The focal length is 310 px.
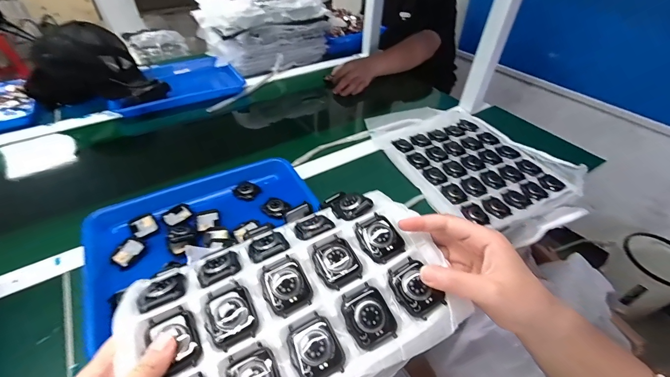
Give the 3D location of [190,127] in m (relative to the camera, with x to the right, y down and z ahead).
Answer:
(-0.764, -0.321, 1.657)

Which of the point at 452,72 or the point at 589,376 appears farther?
the point at 452,72

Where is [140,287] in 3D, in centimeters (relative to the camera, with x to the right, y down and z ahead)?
(-17.5, 8.9, 28.2)

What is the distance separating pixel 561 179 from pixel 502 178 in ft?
0.32

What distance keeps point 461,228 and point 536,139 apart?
0.49 metres

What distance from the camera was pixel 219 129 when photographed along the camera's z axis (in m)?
1.74

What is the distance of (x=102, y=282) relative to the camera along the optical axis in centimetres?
40.5

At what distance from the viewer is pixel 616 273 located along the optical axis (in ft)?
3.41

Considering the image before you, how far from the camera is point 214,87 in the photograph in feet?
3.16

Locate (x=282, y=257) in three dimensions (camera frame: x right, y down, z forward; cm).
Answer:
(-4.7, 6.2, 28.0)

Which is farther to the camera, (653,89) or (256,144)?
(256,144)

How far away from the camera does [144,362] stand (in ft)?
0.69

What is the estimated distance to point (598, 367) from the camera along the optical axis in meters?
0.28

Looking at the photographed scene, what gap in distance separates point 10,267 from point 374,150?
4.807 feet

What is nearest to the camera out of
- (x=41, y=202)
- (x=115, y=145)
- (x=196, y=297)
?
(x=196, y=297)

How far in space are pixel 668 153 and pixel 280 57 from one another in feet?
3.32

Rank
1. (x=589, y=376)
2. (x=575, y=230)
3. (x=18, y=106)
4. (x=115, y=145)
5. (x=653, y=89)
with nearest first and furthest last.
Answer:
(x=589, y=376) < (x=653, y=89) < (x=18, y=106) < (x=575, y=230) < (x=115, y=145)

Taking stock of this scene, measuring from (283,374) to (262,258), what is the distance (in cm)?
9.3

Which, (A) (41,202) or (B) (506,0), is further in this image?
(A) (41,202)

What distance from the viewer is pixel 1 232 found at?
3.829ft

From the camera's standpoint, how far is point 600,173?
0.89 metres

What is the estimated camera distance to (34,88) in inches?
28.18

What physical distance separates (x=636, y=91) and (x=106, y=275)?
1.10 meters
